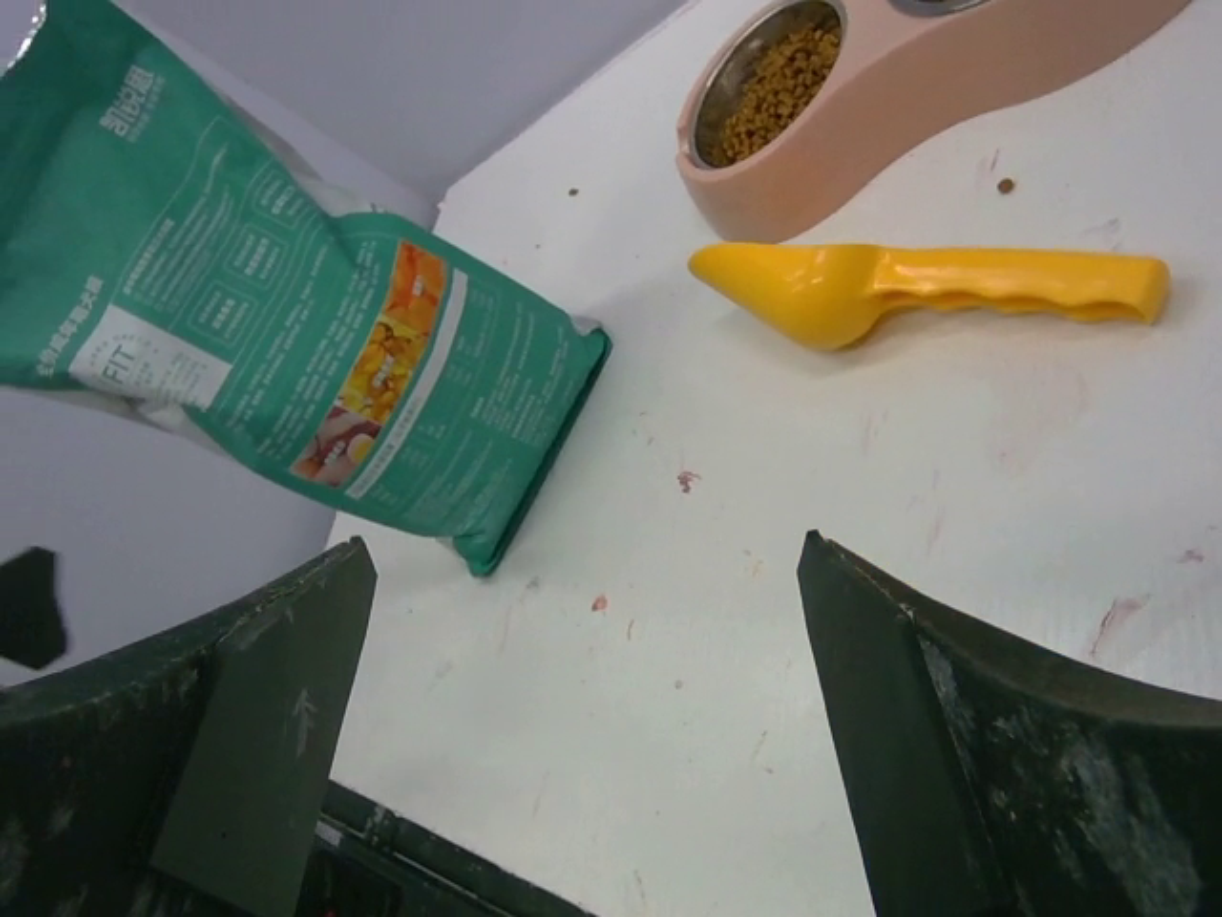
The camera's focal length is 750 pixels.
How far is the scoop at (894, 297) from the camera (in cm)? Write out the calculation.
Real size ≈ 20.0 cm
Edges: (724, 295), (1163, 302)
Size in the image = sqrt((1163 - 724)^2 + (302 - 295)^2) = 439 px
Depth = focal length * real size / size in the image = 750 * 20.0 / 439 = 34.2 cm
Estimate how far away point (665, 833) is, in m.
0.365
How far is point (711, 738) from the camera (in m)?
0.366
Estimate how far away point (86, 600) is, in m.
0.727
